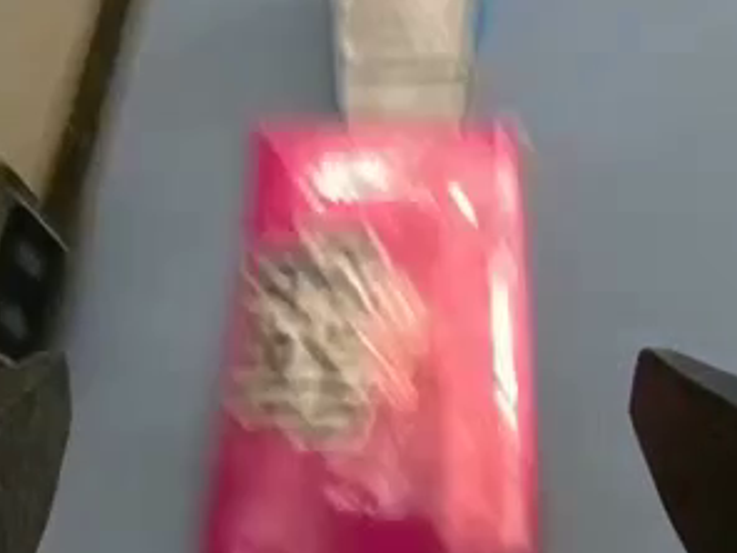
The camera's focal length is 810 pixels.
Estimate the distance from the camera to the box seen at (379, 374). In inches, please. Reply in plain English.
As far as I can tell, the box seen at (379, 374) is 4.2 in from the camera.

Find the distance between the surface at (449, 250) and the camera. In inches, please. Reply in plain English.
In this image, the depth of the surface at (449, 250) is roughly 4.5 in.

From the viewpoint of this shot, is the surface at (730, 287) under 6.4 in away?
No.

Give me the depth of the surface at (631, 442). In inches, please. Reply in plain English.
Seen from the camera, the surface at (631, 442) lies at a depth of 9.0 in.

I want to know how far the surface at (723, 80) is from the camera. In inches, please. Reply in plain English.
In camera coordinates, the surface at (723, 80) has a depth of 11.2 in.

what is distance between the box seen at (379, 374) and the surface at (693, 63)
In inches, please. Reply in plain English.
Between the box seen at (379, 374) and the surface at (693, 63), the distance is 9.0 in.

